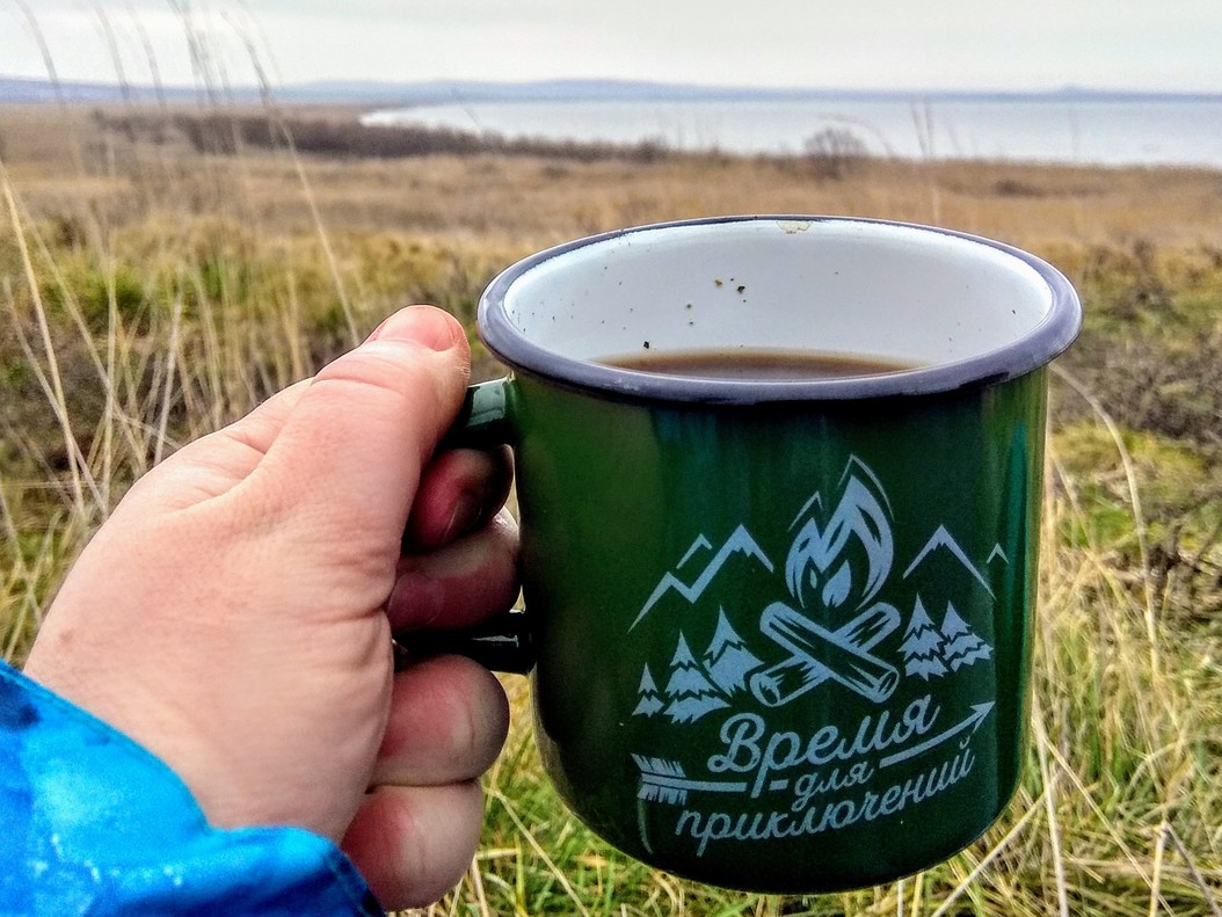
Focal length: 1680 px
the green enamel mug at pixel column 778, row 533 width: 9.3 centimetres
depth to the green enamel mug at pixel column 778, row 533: 21.9 centimetres
